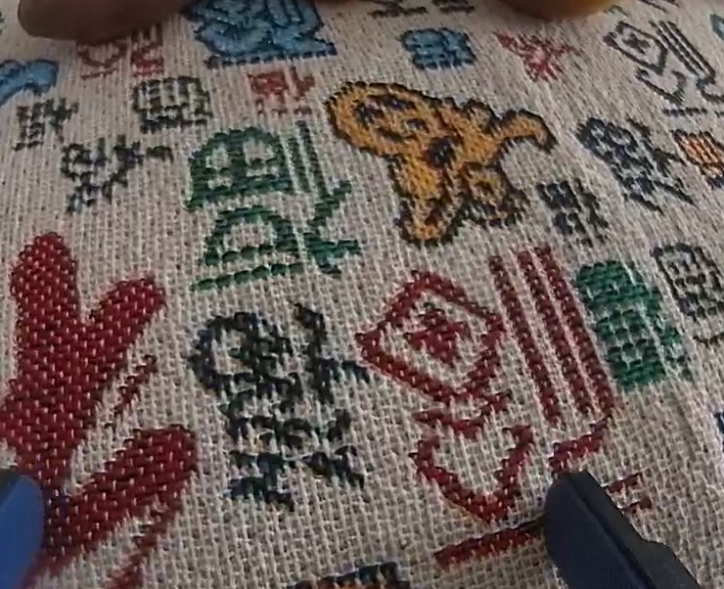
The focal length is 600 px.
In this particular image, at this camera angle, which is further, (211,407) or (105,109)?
(105,109)

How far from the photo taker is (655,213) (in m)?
0.152

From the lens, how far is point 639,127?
0.556 ft

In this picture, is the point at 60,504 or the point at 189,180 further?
the point at 189,180

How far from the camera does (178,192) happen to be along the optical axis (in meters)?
0.142

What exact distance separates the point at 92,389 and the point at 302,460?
0.046 m

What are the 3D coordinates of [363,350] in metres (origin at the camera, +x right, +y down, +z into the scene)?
(0.000, 0.012, 0.125)

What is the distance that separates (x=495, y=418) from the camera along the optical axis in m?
0.120

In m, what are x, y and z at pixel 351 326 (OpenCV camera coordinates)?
(-0.002, 0.007, 0.127)

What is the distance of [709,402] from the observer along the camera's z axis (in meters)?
0.125

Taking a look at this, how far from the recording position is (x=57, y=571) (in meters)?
0.095

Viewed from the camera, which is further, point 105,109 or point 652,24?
point 652,24

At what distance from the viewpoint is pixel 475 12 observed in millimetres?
190

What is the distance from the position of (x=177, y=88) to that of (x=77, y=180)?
0.040 meters

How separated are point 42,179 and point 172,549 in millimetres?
100

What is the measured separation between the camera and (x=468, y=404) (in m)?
0.121

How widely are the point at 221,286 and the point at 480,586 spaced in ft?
0.271

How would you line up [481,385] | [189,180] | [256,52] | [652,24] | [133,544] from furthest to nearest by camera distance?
[652,24]
[256,52]
[189,180]
[481,385]
[133,544]

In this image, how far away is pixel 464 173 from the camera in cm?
15.2

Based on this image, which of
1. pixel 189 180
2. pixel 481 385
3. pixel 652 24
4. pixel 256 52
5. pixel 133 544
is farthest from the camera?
pixel 652 24

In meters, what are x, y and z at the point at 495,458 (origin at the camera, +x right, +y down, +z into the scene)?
(0.027, 0.032, 0.116)

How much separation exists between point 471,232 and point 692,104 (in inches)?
4.31

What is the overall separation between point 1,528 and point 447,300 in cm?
10.0
